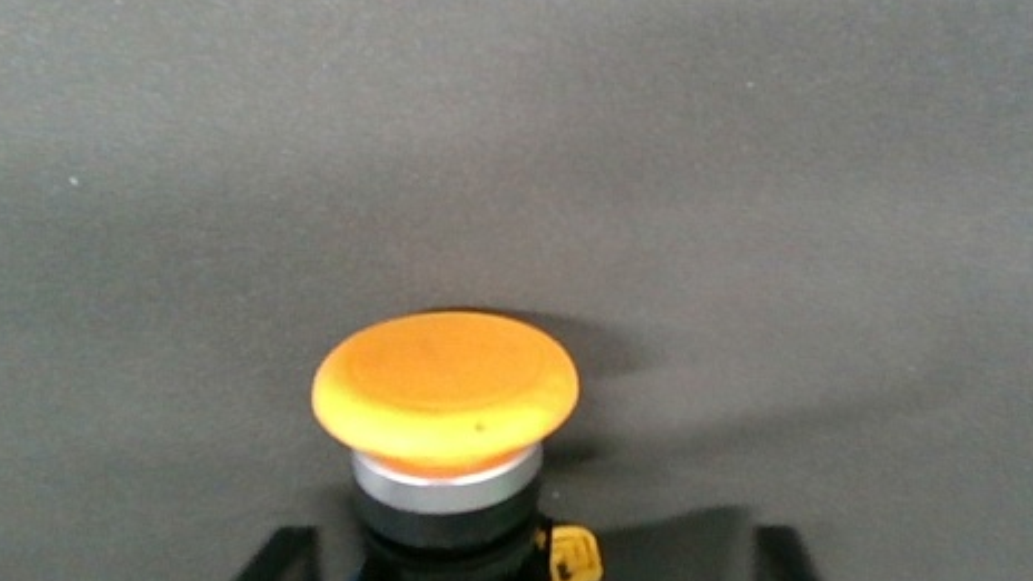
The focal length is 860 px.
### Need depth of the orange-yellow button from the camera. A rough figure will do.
5 inches, roughly.

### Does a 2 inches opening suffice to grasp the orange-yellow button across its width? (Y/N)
Y.

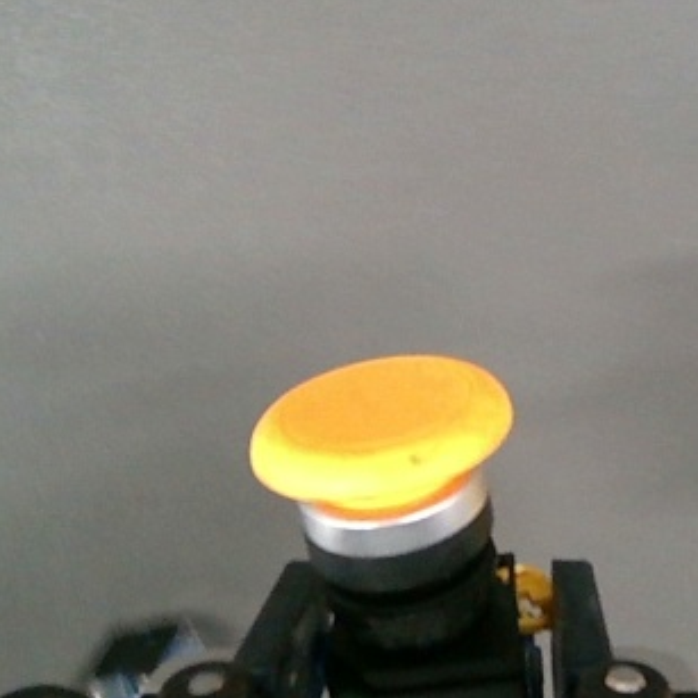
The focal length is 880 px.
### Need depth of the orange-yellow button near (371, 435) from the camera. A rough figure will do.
5 inches, roughly.

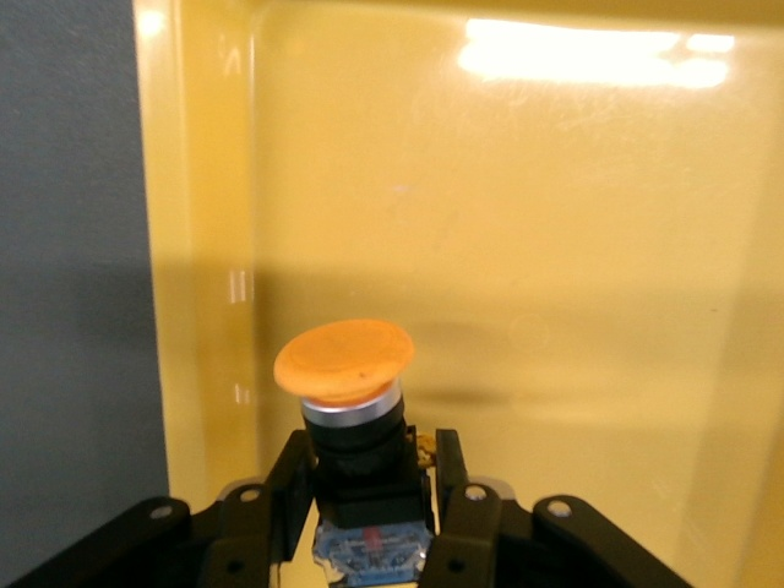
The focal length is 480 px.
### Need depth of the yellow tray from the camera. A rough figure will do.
7 inches, roughly.

